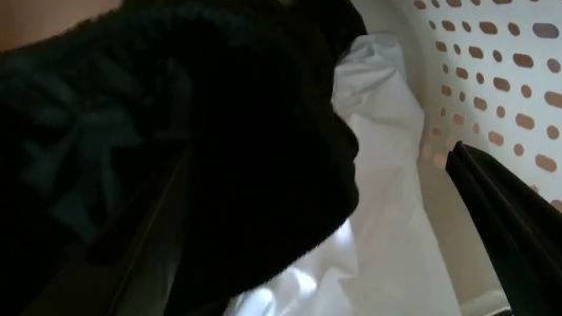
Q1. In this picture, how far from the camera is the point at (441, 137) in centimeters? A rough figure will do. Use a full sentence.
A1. From the lens, the point at (441, 137) is about 49 centimetres away.

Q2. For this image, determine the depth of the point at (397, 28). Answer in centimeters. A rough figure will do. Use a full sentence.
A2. The depth of the point at (397, 28) is 48 centimetres.

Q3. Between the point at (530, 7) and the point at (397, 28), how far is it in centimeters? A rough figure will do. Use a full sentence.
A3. distance from the point at (397, 28) to the point at (530, 7) is roughly 19 centimetres

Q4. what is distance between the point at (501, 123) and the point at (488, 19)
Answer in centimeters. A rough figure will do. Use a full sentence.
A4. From the point at (501, 123) to the point at (488, 19) it is 12 centimetres.

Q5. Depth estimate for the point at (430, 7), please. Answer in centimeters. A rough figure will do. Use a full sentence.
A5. The point at (430, 7) appears at a camera distance of 44 centimetres.

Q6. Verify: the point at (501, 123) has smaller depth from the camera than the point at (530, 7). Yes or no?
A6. no

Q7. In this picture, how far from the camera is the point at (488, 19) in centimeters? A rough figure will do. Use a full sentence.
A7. Along the camera's viewing axis, the point at (488, 19) is 37 centimetres out.

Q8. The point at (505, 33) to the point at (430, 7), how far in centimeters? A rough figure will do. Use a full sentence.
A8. The distance of the point at (505, 33) from the point at (430, 7) is about 11 centimetres.

